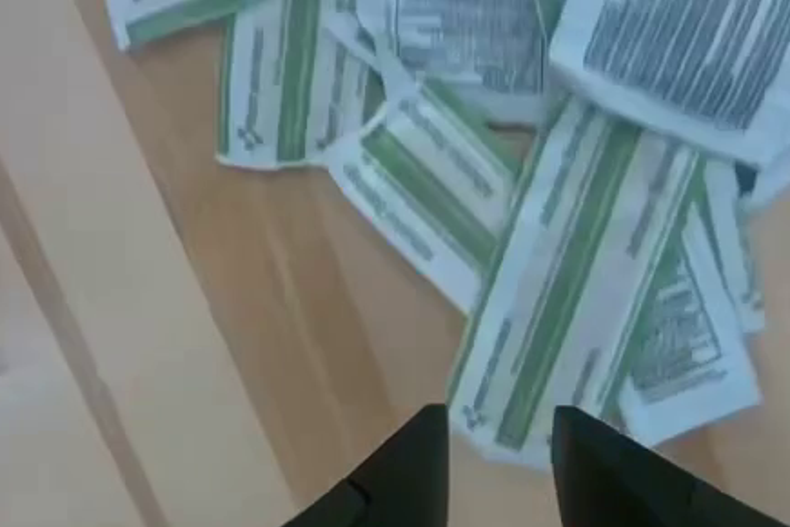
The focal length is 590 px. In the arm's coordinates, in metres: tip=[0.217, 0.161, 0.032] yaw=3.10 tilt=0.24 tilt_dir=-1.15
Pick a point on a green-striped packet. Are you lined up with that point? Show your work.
Green-striped packet: at (540, 360)
Where the gripper would land: (505, 379)
Error right in the picture ≈ 0.008 m
Error up in the picture ≈ 0.005 m
Picture right, in the arm's axes = (cos(yaw), sin(yaw)) = (cos(3.10), sin(3.10)) = (-0.999, 0.042)
Picture up, in the arm's axes = (-sin(yaw), cos(yaw)) = (-0.042, -0.999)
Move = error right × picture right + error up × picture up = 0.008 × (-0.999, 0.042) + 0.005 × (-0.042, -0.999) = (-0.008, -0.005) m
Goal = tip + move = (0.217, 0.161) + (-0.008, -0.005) = (0.209, 0.156) m
Length of the move = √((-0.008)² + (-0.005)²) = 0.009 m
Lined up (within 0.02 m)? 0.009 < 0.02, so yes
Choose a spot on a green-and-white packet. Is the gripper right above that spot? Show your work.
Green-and-white packet: at (689, 387)
Where the gripper would land: (505, 379)
Error right in the picture ≈ 0.044 m
Error up in the picture ≈ -0.001 m
Picture right, in the arm's axes = (cos(yaw), sin(yaw)) = (cos(3.10), sin(3.10)) = (-0.999, 0.042)
Picture up, in the arm's axes = (-sin(yaw), cos(yaw)) = (-0.042, -0.999)
Move = error right × picture right + error up × picture up = 0.044 × (-0.999, 0.042) + (-0.001) × (-0.042, -0.999) = (-0.044, 0.003) m
Goal = tip + move = (0.217, 0.161) + (-0.044, 0.003) = (0.173, 0.164) m
Length of the move = √((-0.044)² + 0.003²) = 0.044 m
Lined up (within 0.02 m)? 0.044 ≥ 0.02, so no
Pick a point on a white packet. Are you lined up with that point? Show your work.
White packet: at (696, 64)
Where the gripper would land: (505, 379)
Error right in the picture ≈ 0.039 m
Error up in the picture ≈ 0.072 m
Picture right, in the arm's axes = (cos(yaw), sin(yaw)) = (cos(3.10), sin(3.10)) = (-0.999, 0.042)
Picture up, in the arm's axes = (-sin(yaw), cos(yaw)) = (-0.042, -0.999)
Move = error right × picture right + error up × picture up = 0.039 × (-0.999, 0.042) + 0.072 × (-0.042, -0.999) = (-0.042, -0.070) m
Goal = tip + move = (0.217, 0.161) + (-0.042, -0.070) = (0.175, 0.091) m
Length of the move = √((-0.042)² + (-0.070)²) = 0.082 m
Lined up (within 0.02 m)? 0.082 ≥ 0.02, so no
